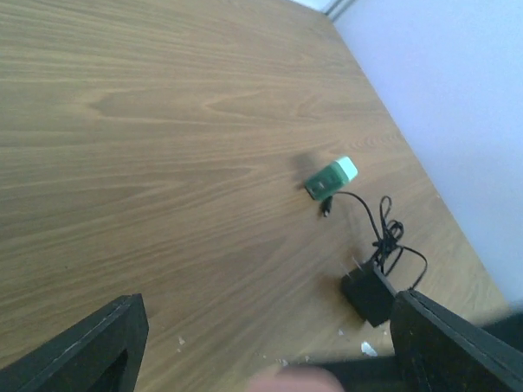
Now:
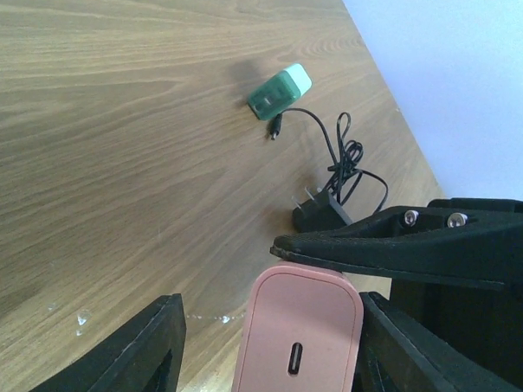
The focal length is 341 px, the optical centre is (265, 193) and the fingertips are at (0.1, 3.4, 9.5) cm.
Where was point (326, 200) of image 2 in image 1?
[372, 268]
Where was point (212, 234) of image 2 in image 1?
[275, 289]
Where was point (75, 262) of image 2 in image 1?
[180, 296]
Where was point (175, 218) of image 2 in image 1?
[248, 272]
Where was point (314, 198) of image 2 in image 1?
[361, 267]
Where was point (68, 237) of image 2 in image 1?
[177, 277]
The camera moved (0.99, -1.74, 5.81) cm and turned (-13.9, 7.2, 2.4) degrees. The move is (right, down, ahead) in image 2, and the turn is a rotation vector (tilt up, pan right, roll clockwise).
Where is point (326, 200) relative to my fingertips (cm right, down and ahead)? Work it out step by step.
Same point in image 1: (372, 268)
Lens distortion: small
With the camera's turn undone = (372, 268) rotated by (13.9, -7.2, -2.4) degrees = (326, 180)
Shift in y = 180 − 200 = -20 px
Pixels from centre = 180 − 193 = -13 px
Depth = (focal length × move down − pixels from centre × move ahead) ÷ shift = (341 × (-1.74) − (-13) × 5.81) ÷ (-20) = (-593.34 − (-75.53)) ÷ (-20) = -517.81 ÷ (-20) = 25.9 cm
Right of the camera = (x − centre x) × depth ÷ focal length = (326 − 265) × 25.9 ÷ 341 = 4.6 cm
Down from the camera = (y − centre y) × depth ÷ focal length = (200 − 193) × 25.9 ÷ 341 = 0.5 cm
From the fingertips = (right, down, depth) − fingertips = (4.6, 0.5, 25.9) − (0.1, 3.4, 9.5) = (4.5, -2.9, 16.4) cm
Between the fingers? no
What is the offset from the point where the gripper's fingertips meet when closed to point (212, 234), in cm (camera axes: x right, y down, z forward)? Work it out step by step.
Same point in image 1: (275, 289)
Lens distortion: small
With the camera's turn undone = (275, 289) rotated by (13.9, -7.2, -2.4) degrees = (234, 204)
Shift in y = 204 − 234 = -30 px
Pixels from centre = 204 − 193 = 11 px
Depth = (focal length × move down − pixels from centre × move ahead) ÷ shift = (341 × (-1.74) − 11 × 5.81) ÷ (-30) = (-593.34 − 63.91) ÷ (-30) = -657.25 ÷ (-30) = 21.9 cm
Right of the camera = (x − centre x) × depth ÷ focal length = (212 − 265) × 21.9 ÷ 341 = -3.4 cm
Down from the camera = (y − centre y) × depth ÷ focal length = (234 − 193) × 21.9 ÷ 341 = 2.6 cm
From the fingertips = (right, down, depth) − fingertips = (-3.4, 2.6, 21.9) − (0.1, 3.4, 9.5) = (-3.5, -0.8, 12.4) cm
Between the fingers? no
